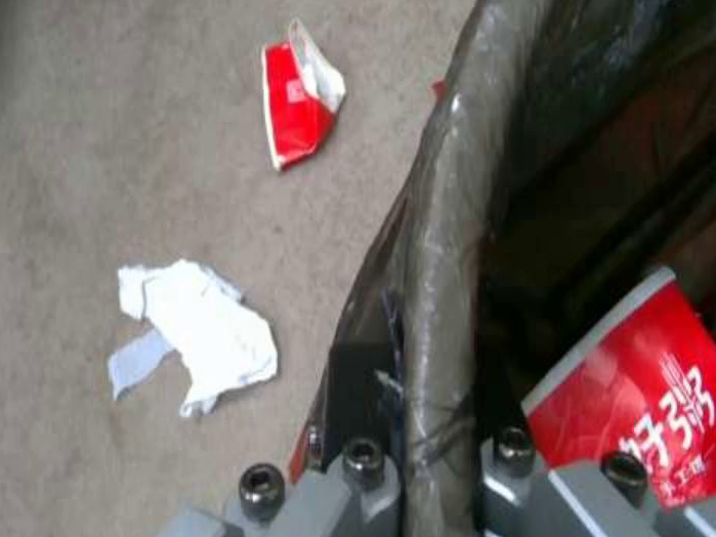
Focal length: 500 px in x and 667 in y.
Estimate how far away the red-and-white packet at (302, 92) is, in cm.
64.8
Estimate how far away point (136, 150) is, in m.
0.685
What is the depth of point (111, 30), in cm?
78.9
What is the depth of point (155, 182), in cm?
65.8
